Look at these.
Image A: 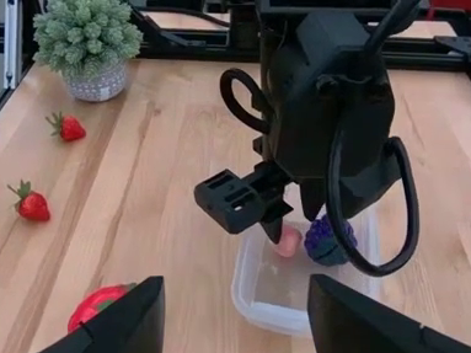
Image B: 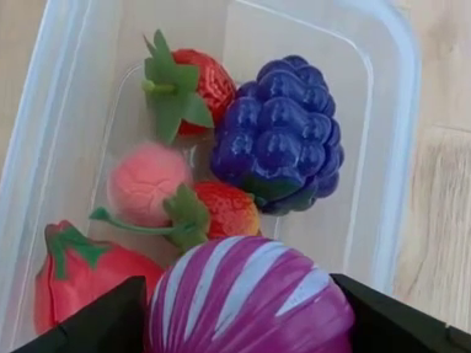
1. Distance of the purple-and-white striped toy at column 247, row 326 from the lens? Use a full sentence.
The camera is separated from the purple-and-white striped toy at column 247, row 326 by 7.9 centimeters.
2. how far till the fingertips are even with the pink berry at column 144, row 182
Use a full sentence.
Looking down the gripper's axis, the fingertips are behind the pink berry at column 144, row 182 by 3.8 centimeters.
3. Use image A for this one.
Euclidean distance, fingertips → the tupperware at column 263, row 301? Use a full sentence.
The gap from the gripper tips to the tupperware at column 263, row 301 is around 28.5 centimeters.
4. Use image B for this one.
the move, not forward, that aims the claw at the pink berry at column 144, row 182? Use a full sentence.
The lateral and vertical move bringing the gripper in line with the pink berry at column 144, row 182 is 2.9 centimeters left and 2.1 centimeters up.
